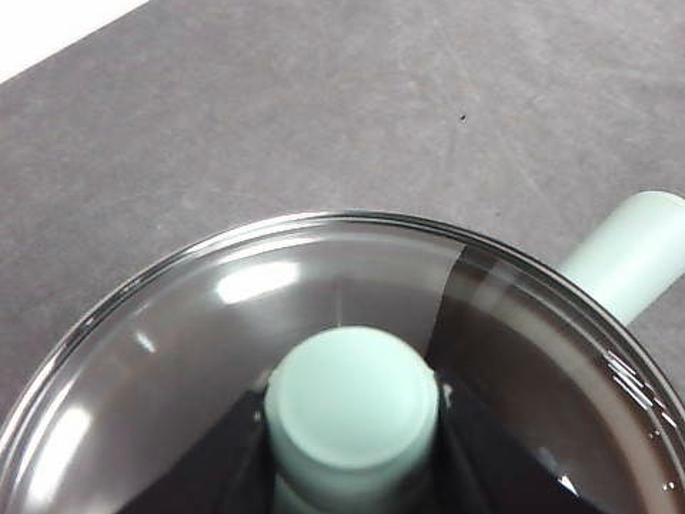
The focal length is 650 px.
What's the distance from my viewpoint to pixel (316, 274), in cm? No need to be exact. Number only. 19
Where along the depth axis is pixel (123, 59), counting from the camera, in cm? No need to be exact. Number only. 49
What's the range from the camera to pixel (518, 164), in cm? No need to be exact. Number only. 41
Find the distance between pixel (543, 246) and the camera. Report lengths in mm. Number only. 368
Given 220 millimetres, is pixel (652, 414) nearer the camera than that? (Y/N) Y
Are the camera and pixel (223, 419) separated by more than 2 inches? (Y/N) Y
